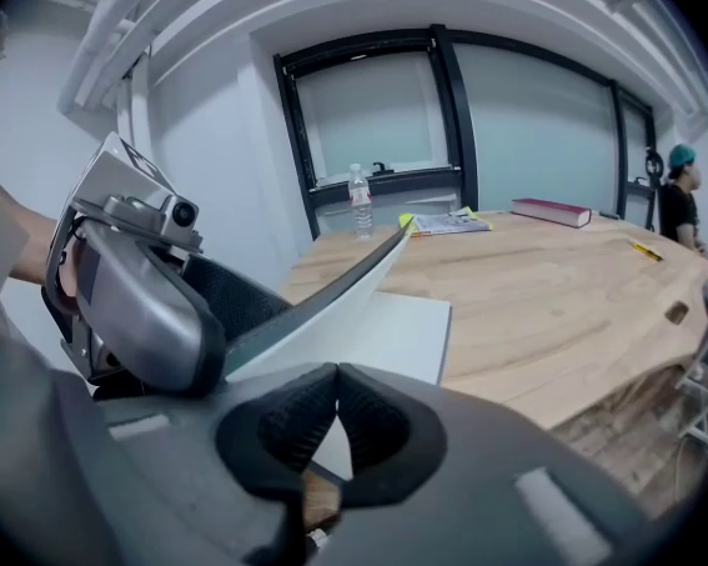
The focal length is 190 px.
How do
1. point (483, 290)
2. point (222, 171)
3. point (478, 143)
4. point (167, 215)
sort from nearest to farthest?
point (167, 215), point (483, 290), point (222, 171), point (478, 143)

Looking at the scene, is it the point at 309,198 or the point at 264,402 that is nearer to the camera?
the point at 264,402

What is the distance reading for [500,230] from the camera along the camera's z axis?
1.483 ft

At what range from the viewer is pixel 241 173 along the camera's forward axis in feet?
2.313

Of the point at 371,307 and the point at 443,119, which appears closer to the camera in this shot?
the point at 371,307

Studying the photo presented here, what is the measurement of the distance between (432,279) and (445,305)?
0.078m

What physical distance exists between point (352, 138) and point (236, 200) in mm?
713

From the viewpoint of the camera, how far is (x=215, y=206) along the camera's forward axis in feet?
2.577

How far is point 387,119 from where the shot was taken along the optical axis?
822 mm

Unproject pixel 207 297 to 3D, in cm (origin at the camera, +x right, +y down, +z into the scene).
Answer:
(-9.6, 1.1, 10.5)

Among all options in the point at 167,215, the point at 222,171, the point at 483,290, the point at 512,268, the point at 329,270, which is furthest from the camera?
the point at 222,171

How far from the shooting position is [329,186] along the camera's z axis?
97.5 cm

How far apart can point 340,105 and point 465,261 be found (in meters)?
1.082

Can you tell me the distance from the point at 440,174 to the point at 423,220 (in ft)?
1.749

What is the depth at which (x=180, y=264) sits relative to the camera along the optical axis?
10.3 cm

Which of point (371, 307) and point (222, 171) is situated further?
point (222, 171)

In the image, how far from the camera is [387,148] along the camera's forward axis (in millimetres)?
903

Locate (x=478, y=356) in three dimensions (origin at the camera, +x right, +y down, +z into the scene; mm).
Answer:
(120, 71, 160)

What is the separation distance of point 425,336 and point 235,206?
3.222 feet

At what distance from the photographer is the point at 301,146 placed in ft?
2.863

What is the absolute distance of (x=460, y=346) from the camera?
0.176 m

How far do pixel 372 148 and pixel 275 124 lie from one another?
0.532m

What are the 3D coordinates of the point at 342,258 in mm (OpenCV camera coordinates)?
(-27, -62, 461)
